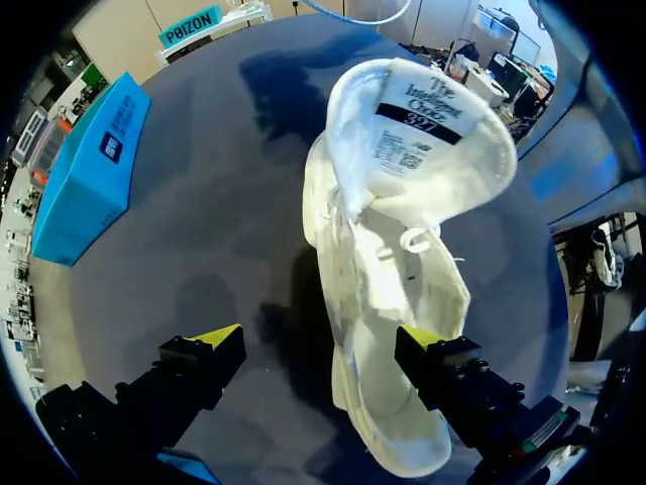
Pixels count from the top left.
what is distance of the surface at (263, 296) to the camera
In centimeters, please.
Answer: 20.3 cm
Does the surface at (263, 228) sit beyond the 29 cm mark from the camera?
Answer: no
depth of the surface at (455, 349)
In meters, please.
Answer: 0.064 m
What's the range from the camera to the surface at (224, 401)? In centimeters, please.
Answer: 17.5 cm
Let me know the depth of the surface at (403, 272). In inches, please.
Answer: 7.6 in
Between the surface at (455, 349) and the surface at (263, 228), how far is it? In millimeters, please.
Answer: 201 mm
